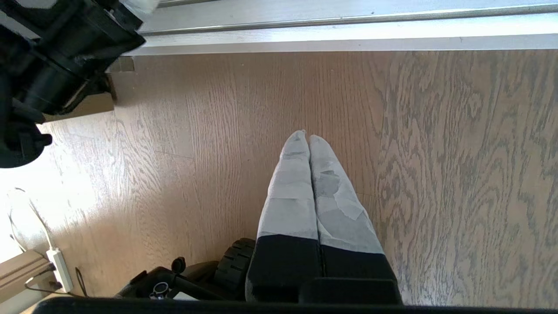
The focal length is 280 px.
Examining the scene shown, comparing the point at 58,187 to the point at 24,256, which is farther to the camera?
the point at 24,256

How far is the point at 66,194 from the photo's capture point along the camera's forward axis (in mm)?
1004

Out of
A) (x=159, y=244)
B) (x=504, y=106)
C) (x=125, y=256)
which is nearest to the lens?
(x=504, y=106)

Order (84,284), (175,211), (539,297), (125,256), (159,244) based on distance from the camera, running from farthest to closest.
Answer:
(84,284), (125,256), (159,244), (175,211), (539,297)

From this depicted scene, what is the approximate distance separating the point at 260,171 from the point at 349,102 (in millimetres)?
217

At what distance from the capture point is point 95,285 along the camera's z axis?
3.750 ft

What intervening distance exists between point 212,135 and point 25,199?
46.97 inches

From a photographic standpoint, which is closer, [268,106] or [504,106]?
[504,106]

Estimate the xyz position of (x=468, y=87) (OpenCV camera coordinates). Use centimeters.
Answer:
(23.0, -8.8, 34.5)

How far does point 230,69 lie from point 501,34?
38.3 centimetres

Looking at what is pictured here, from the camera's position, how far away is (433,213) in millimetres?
413

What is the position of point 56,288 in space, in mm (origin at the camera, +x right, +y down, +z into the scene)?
(-1010, 584, 1251)

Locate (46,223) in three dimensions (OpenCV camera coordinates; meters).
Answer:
(-0.998, 0.277, 1.184)

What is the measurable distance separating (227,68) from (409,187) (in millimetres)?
362

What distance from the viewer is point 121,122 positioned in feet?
2.315

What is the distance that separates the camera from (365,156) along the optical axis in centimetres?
43.5

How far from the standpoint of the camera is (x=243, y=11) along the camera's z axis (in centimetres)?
38.0

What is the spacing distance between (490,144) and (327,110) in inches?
8.56

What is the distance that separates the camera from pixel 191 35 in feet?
1.424

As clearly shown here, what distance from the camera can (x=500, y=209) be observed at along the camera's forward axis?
370 millimetres

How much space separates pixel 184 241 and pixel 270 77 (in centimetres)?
50.5

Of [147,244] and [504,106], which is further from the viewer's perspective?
[147,244]

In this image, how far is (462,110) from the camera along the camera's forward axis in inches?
14.01
